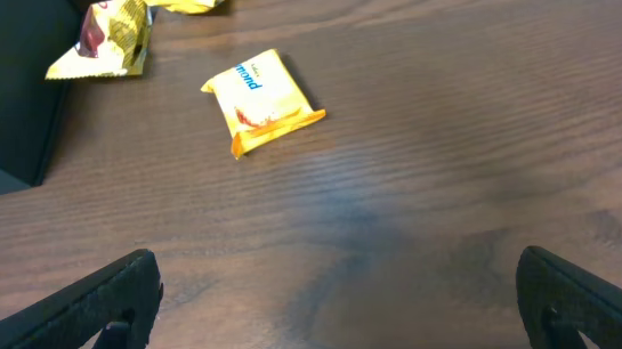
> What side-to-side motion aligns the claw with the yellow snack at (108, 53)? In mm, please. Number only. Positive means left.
159
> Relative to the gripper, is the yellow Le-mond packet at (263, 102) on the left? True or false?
True
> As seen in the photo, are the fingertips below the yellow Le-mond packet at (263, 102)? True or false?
True
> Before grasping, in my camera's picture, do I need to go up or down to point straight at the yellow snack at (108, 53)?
up
